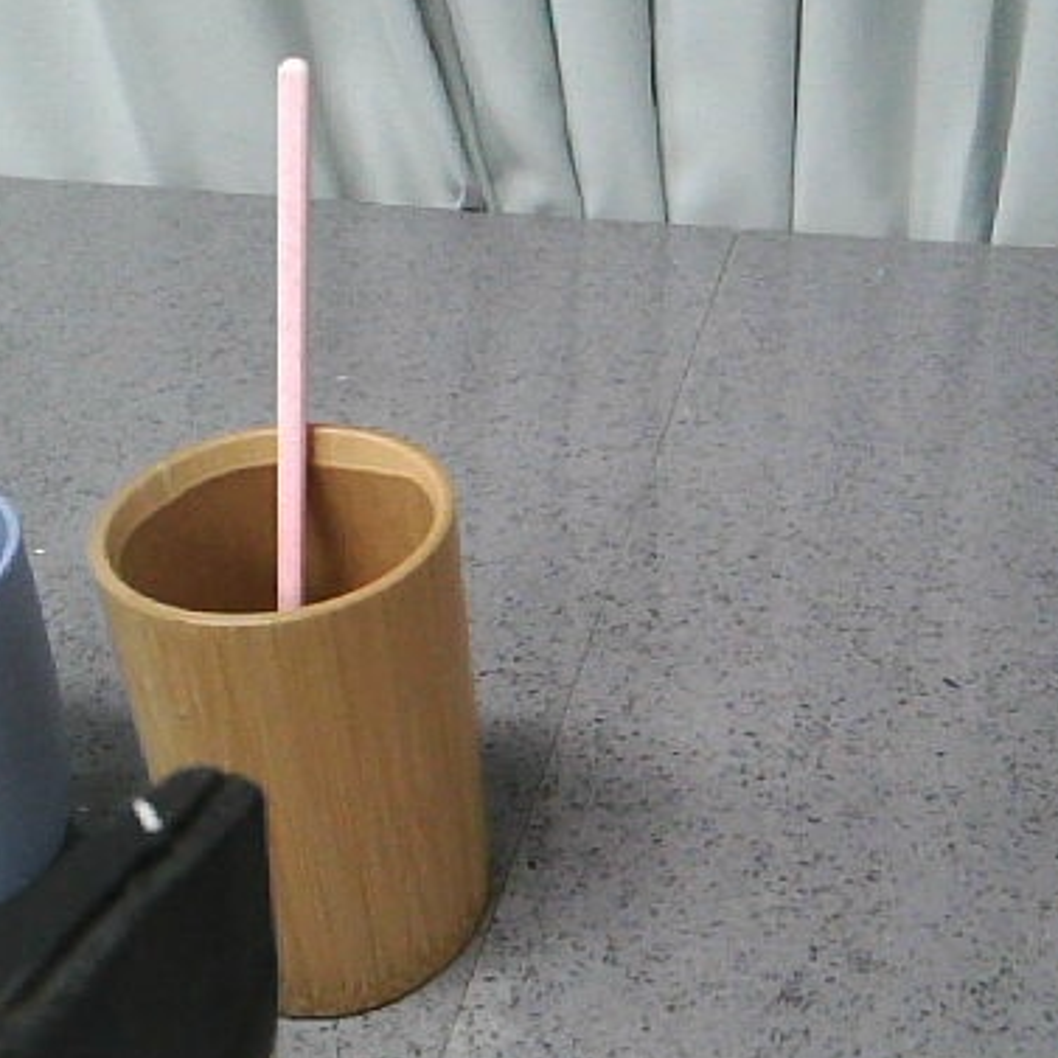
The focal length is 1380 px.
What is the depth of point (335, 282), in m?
0.725
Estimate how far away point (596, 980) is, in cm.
36.6
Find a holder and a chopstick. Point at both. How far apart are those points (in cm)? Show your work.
Holder: at (304, 764), depth ≈ 31.1 cm
Chopstick: at (293, 312), depth ≈ 33.2 cm
Offset across the image ≈ 10.4 cm
Depth offset = 33.2 − 31.1 = 2.1 cm
Total distance = √(offset across the image² + depth offset²) = √(10.4² + 2.1²) = 10.6 cm
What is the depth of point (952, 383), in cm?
62.8
